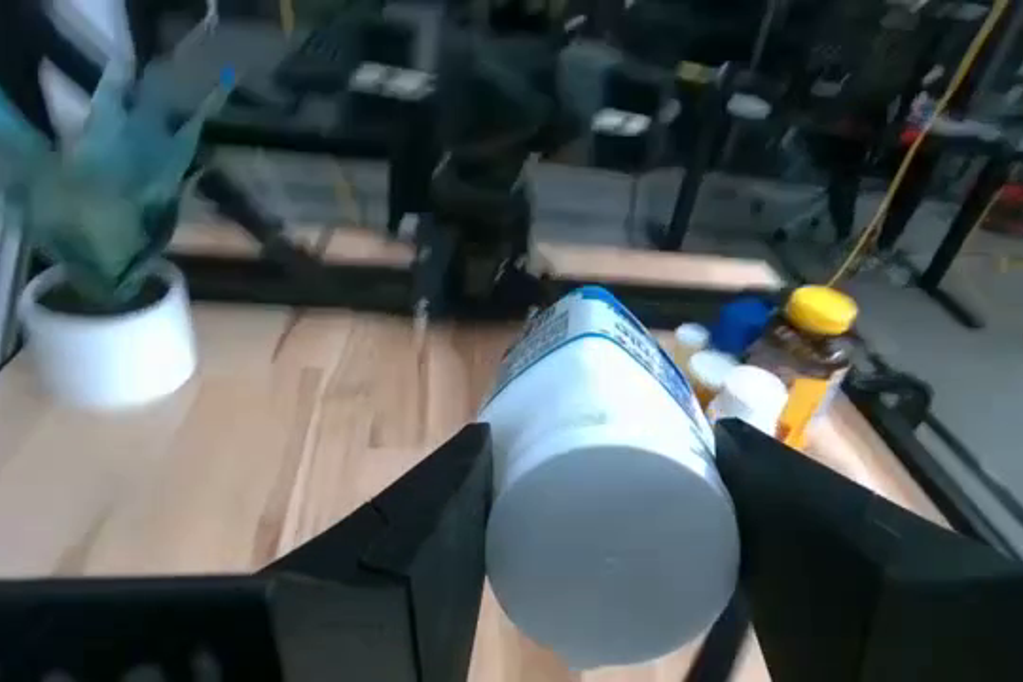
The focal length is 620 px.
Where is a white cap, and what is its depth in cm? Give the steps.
Pixel: (754, 394)
Endpoints: (722, 389), (781, 408)
Apparent size = sqrt((781 - 722)^2 + (408 - 389)^2) = 62 px
Physical size ≈ 4.4 cm
Depth = focal length * physical size / apparent size = 620 * 4.4 / 62 = 44.0 cm
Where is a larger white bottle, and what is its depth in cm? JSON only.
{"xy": [610, 521], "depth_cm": 8.2}
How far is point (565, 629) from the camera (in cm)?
8.7
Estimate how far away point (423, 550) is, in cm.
6.4
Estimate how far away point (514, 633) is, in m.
0.351
